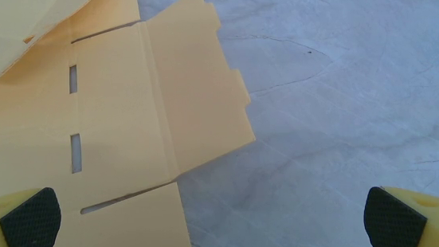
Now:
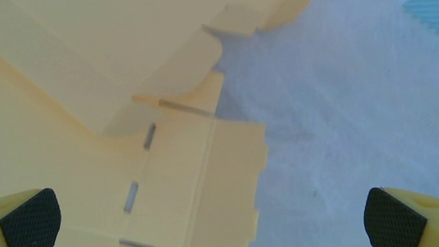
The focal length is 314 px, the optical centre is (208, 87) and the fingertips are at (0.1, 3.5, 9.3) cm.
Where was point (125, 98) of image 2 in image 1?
[16, 45]
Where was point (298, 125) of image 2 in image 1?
[251, 1]
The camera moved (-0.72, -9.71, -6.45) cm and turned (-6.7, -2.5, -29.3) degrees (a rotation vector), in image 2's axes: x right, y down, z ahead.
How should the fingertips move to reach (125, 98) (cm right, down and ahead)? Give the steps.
Same point in image 1: (16, 45)
Lens distortion: small
Corrected for the turn = (16, 45) rotated by (6.7, 2.5, 29.3) degrees = (81, -78)
Parallax in y = -78 - 98 = -176 px
Pixels from centre = -78 - 87 = -165 px
Depth = (focal length × move down - pixels from centre × move ahead) / parallax = (314 × (-9.71) - (-165) × (-6.45)) / (-176) = (-3048.94 - 1064.25) / (-176) = -4113.19 / (-176) = 23.4 cm
Right of the camera = (x - centre x) × depth / focal length = (125 - 208) × 23.4 / 314 = -6.2 cm
Down from the camera = (y - centre y) × depth / focal length = (98 - 87) × 23.4 / 314 = 0.8 cm
Offset = (right, down, depth) - fingertips = (-6.2, 0.8, 23.4) - (0.1, 3.5, 9.3) = (-6.3, -2.7, 14.1) cm
Between the fingers? no
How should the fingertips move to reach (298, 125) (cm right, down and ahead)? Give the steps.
Same point in image 1: (251, 1)
Lens distortion: small
Corrected for the turn = (251, 1) rotated by (6.7, 2.5, 29.3) degrees = (314, -2)
Parallax in y = -2 - 125 = -127 px
Pixels from centre = -2 - 87 = -89 px
Depth = (focal length × move down - pixels from centre × move ahead) / parallax = (314 × (-9.71) - (-89) × (-6.45)) / (-127) = (-3048.94 - 574.05) / (-127) = -3622.99 / (-127) = 28.5 cm
Right of the camera = (x - centre x) × depth / focal length = (298 - 208) × 28.5 / 314 = 8.2 cm
Down from the camera = (y - centre y) × depth / focal length = (125 - 87) × 28.5 / 314 = 3.4 cm
Offset = (right, down, depth) - fingertips = (8.2, 3.4, 28.5) - (0.1, 3.5, 9.3) = (8.1, -0.1, 19.2) cm
Between the fingers? no
